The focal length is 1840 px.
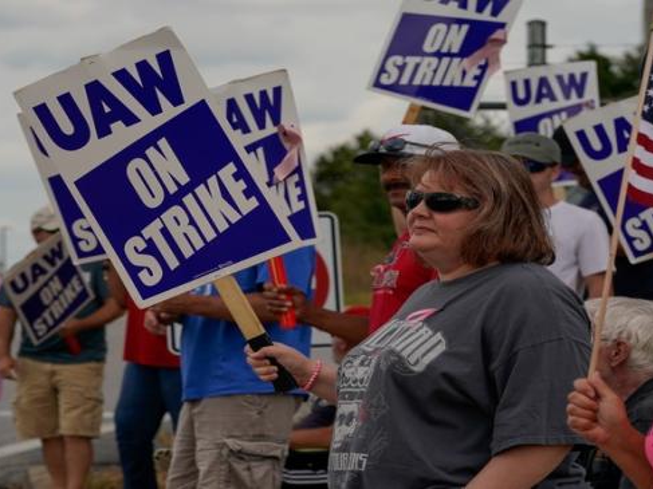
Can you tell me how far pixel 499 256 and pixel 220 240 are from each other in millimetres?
882

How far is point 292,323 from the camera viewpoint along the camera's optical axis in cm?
610

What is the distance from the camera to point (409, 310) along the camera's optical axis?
4269 millimetres

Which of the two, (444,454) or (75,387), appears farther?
(75,387)

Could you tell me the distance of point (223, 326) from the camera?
689 centimetres

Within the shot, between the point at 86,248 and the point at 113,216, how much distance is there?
1.88m

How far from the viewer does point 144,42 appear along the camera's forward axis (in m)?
4.83

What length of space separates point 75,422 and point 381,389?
571 cm

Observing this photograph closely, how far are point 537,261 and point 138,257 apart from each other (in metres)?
1.12

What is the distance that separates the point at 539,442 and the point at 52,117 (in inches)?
64.0

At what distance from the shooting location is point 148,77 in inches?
189

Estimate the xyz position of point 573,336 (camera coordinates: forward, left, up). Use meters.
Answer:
(4.00, -0.53, -0.20)

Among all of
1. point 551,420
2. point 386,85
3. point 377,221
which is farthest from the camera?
point 377,221

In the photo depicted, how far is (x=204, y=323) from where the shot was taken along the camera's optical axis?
273 inches

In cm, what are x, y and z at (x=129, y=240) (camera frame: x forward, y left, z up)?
(476, 51, 1)

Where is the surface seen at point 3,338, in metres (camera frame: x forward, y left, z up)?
(9.79, 1.73, -0.50)

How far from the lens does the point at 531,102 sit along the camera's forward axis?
12140 mm

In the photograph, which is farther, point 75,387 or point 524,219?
point 75,387

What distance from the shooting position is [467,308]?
13.4ft

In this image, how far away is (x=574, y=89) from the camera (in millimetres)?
12282

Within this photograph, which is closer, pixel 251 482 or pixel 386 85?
pixel 251 482

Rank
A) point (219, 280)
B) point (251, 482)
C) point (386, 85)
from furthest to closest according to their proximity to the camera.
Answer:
1. point (386, 85)
2. point (251, 482)
3. point (219, 280)

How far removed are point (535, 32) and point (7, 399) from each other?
5873 millimetres
